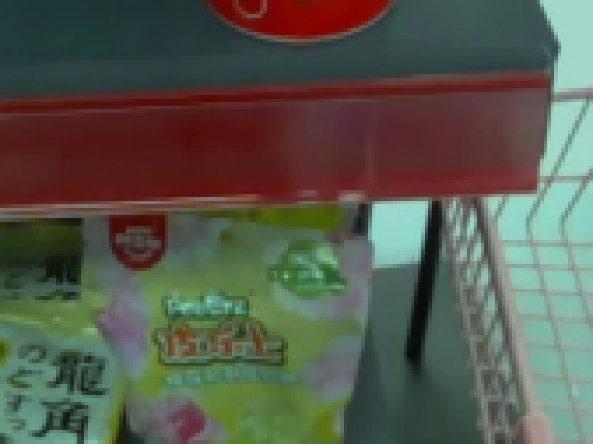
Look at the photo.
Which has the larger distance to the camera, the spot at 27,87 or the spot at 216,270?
the spot at 216,270
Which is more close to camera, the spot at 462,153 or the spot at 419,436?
the spot at 462,153
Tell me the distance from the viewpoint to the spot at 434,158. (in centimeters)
approx. 30.8 cm
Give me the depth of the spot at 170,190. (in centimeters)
approx. 29.7 cm
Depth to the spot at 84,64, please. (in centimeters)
approx. 28.6 cm
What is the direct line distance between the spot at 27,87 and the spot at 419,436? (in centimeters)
approx. 102.6 cm
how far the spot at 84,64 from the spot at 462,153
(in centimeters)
approx. 12.6 cm
